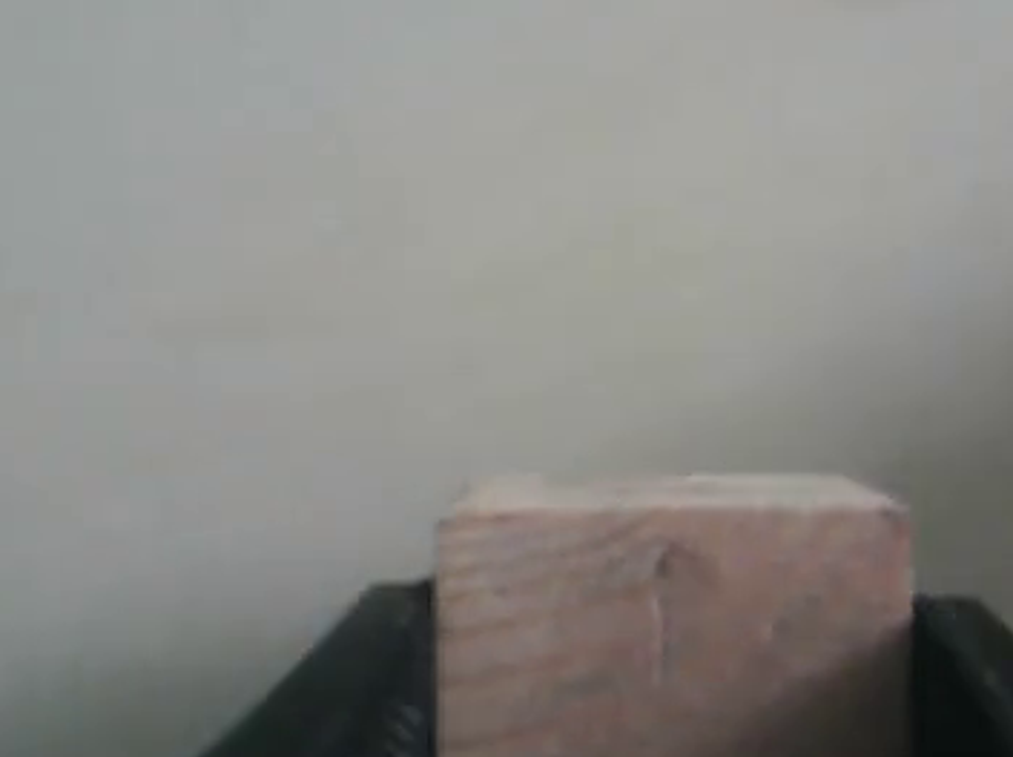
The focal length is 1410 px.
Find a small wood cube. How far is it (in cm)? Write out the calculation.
Position in the image: (675, 655)
Edge pixels: (441, 739), (909, 736)
Size in the image = √((909 − 441)² + (739 − 736)²) = 468 px
True size ≈ 3.5 cm
Distance = focal length × true size / size in the image = 1410 × 3.5 / 468 = 10.5 cm
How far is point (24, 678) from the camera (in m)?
0.18
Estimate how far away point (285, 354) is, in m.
0.18
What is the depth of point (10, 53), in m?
0.17
